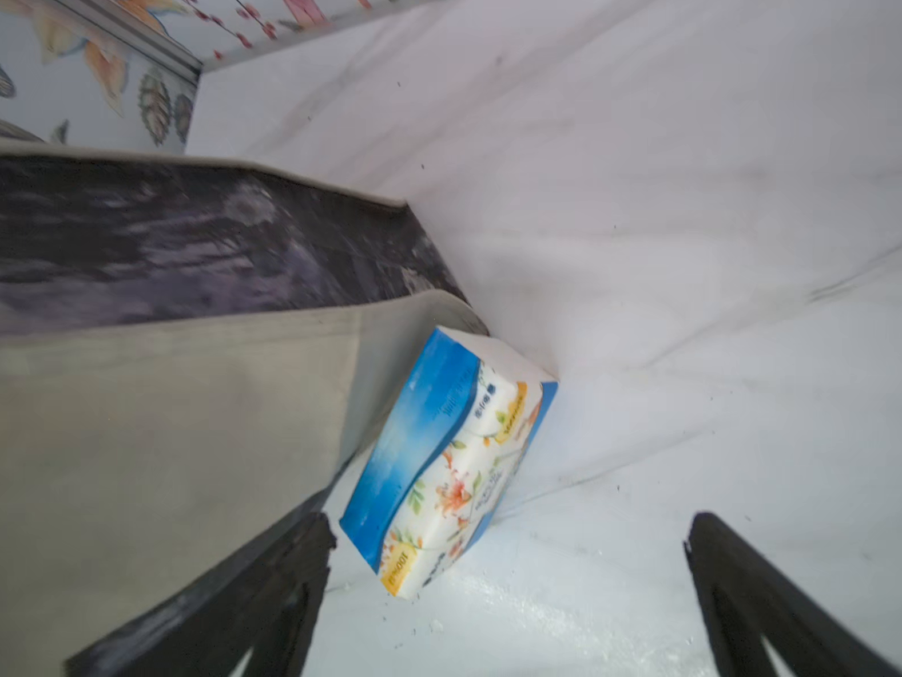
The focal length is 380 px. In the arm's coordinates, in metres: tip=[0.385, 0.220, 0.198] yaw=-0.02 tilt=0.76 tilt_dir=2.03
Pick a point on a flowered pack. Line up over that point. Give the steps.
Flowered pack: pixel (460, 427)
Where the gripper would land: (619, 452)
Gap right in the image: about -0.069 m
Gap up in the image: about 0.019 m
Image right, in the arm's axes = (cos(yaw), sin(yaw)) = (cos(-0.02), sin(-0.02)) = (1.000, -0.020)
Image up, in the arm's axes = (-sin(yaw), cos(yaw)) = (0.020, 1.000)
Move = gap right * image right + gap up * image up = -0.069 * (1.000, -0.020) + 0.019 * (0.020, 1.000) = (-0.069, 0.020) m
New position = tip + move = (0.385, 0.220) + (-0.069, 0.020) = (0.316, 0.240) m
Distance to move = sqrt((-0.069)^2 + 0.020^2) = 0.072 m
Lined up before moving (within 0.02 m)? 0.072 >= 0.02, so no
